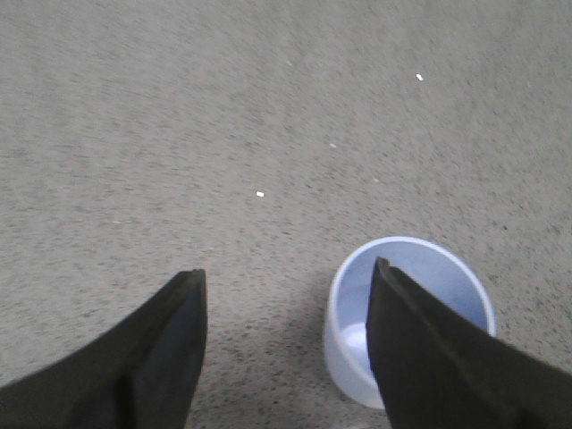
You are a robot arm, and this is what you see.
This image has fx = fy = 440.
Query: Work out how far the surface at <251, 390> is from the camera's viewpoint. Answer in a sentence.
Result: Along the camera's viewing axis, the surface at <251, 390> is 28.2 cm out.
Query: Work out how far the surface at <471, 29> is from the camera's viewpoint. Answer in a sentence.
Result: Along the camera's viewing axis, the surface at <471, 29> is 49.6 cm out.
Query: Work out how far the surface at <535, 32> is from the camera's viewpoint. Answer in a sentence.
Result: Along the camera's viewing axis, the surface at <535, 32> is 49.9 cm out.
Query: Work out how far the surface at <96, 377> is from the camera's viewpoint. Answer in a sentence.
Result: Along the camera's viewing axis, the surface at <96, 377> is 6.8 cm out.
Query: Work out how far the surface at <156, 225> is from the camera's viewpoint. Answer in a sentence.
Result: Along the camera's viewing axis, the surface at <156, 225> is 34.2 cm out.
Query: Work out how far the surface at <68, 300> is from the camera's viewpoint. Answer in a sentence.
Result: Along the camera's viewing axis, the surface at <68, 300> is 30.8 cm out.
